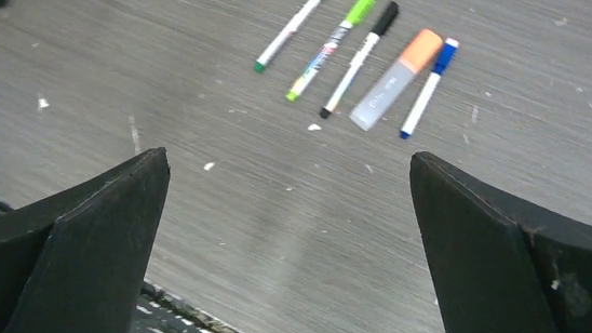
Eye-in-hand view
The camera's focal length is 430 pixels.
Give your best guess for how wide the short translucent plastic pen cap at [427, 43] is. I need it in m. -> approx. 0.025 metres
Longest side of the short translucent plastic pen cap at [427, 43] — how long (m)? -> approx. 0.044 metres
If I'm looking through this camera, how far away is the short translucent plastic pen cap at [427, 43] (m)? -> approx. 0.407 metres
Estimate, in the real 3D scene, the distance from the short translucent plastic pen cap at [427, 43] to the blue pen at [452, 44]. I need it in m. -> approx. 0.025 metres
